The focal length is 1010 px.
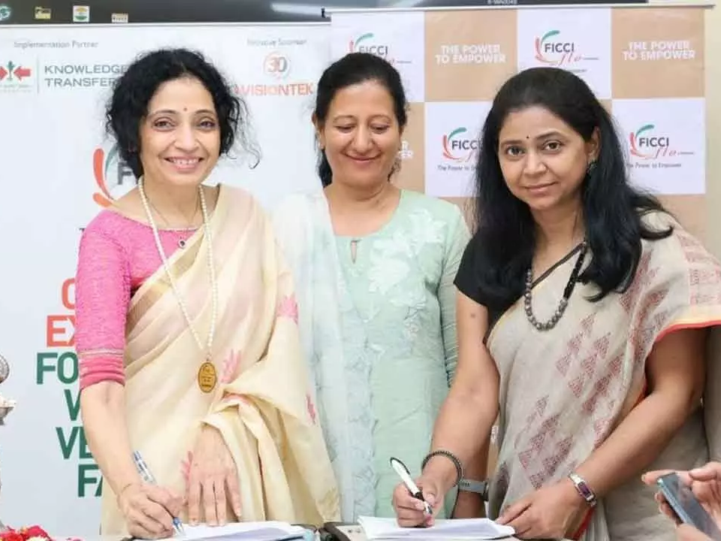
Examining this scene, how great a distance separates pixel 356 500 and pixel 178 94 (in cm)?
105

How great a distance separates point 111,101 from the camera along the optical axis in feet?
7.44

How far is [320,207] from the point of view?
255 cm

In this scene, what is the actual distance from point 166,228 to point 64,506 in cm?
165

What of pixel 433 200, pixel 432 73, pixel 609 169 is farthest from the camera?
pixel 432 73

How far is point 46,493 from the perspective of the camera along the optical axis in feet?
11.3

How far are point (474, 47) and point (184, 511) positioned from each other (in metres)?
2.03

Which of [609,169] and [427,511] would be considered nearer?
[427,511]

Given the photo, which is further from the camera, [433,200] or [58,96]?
[58,96]

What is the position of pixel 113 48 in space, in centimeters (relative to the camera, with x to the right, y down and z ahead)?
(-87, -78, 353)

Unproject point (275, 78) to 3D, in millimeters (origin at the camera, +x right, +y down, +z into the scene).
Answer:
(-298, -672, 3525)

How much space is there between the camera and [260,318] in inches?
87.2

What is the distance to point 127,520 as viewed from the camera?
182 cm

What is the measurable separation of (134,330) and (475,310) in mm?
753

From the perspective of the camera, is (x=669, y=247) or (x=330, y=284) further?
(x=330, y=284)

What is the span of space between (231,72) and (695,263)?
199 cm

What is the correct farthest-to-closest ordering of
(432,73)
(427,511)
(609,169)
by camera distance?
(432,73) > (609,169) > (427,511)

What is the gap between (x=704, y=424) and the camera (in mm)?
2082

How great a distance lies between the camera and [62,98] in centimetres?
352

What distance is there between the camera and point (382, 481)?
2444mm

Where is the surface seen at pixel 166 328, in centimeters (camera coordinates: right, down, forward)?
(-41, 12, 212)

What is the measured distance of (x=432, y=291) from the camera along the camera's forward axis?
2480 millimetres
